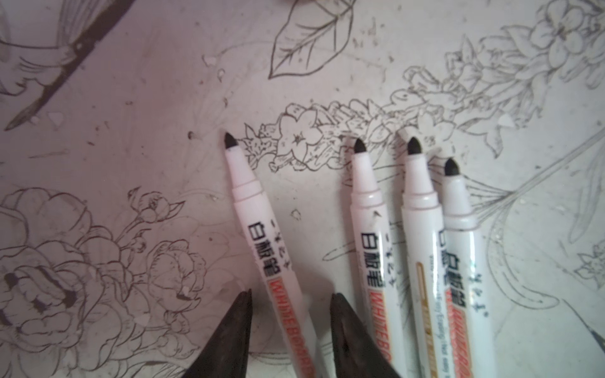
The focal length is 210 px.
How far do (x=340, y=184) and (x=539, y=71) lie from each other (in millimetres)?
88

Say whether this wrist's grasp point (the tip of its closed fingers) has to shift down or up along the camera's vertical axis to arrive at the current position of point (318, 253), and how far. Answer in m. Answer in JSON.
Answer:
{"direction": "up", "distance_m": 0.023}

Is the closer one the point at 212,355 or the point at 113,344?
the point at 212,355

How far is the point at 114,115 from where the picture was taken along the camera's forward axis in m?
0.091

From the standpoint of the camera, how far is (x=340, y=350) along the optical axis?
8.1cm

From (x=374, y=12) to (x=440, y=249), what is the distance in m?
0.090

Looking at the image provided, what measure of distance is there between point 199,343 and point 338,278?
0.231 ft

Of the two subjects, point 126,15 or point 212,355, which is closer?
point 212,355

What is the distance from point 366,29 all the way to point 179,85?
0.079 meters

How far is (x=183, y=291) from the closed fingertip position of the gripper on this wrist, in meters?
0.048

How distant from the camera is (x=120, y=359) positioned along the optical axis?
0.333ft

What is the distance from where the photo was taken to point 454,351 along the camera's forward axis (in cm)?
8.4

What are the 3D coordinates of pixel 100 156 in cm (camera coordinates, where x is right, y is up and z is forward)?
(-8.3, 1.1, 9.3)

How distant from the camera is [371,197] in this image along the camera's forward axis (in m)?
0.081

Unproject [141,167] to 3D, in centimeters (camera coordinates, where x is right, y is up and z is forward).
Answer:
(-6.5, 0.7, 9.2)

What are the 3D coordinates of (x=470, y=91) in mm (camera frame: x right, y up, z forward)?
(73, 35, 85)

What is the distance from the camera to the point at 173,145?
0.091 metres

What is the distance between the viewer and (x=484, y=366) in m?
0.084

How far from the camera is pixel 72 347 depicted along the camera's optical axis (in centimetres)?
10.2

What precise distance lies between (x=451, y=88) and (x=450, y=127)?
1.5 centimetres

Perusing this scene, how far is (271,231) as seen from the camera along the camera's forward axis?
91mm

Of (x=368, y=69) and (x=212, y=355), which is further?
(x=368, y=69)

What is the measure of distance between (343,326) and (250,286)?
42 millimetres

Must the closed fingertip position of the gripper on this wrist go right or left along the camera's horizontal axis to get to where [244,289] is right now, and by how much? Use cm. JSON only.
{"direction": "left", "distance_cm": 2.0}

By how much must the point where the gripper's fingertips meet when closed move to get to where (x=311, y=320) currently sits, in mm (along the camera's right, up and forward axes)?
(10, -7, 3)
